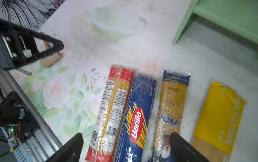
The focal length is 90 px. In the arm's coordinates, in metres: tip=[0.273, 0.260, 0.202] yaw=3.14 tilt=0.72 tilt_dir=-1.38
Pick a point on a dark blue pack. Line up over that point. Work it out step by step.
Dark blue pack: at (137, 112)
Where the gripper would land: (135, 120)
Offset right in the picture ≈ 0.007 m
Offset up in the picture ≈ 0.019 m
Picture right, in the arm's axes = (cos(yaw), sin(yaw)) = (cos(3.14), sin(3.14)) = (-1.000, 0.002)
Picture up, in the arm's axes = (-sin(yaw), cos(yaw)) = (-0.002, -1.000)
Move = offset right × picture right + offset up × picture up = 0.007 × (-1.000, 0.002) + 0.019 × (-0.002, -1.000) = (-0.007, -0.019) m
Target = tip + move = (0.273, 0.260) + (-0.007, -0.019) = (0.266, 0.241) m
Distance to move = √((-0.007)² + (-0.019)²) = 0.02025 m
Lined up to begin with (within 0.02 m)? 0.02025 ≥ 0.02, so no
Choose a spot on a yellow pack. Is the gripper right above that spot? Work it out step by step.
Yellow pack: at (217, 112)
Where the gripper would land: (135, 120)
Offset right in the picture ≈ 0.209 m
Offset up in the picture ≈ 0.018 m
Picture right, in the arm's axes = (cos(yaw), sin(yaw)) = (cos(3.14), sin(3.14)) = (-1.000, 0.002)
Picture up, in the arm's axes = (-sin(yaw), cos(yaw)) = (-0.002, -1.000)
Move = offset right × picture right + offset up × picture up = 0.209 × (-1.000, 0.002) + 0.018 × (-0.002, -1.000) = (-0.209, -0.018) m
Target = tip + move = (0.273, 0.260) + (-0.209, -0.018) = (0.064, 0.242) m
Distance to move = √((-0.209)² + (-0.018)²) = 0.210 m
Lined up (within 0.02 m)? 0.210 ≥ 0.02, so no
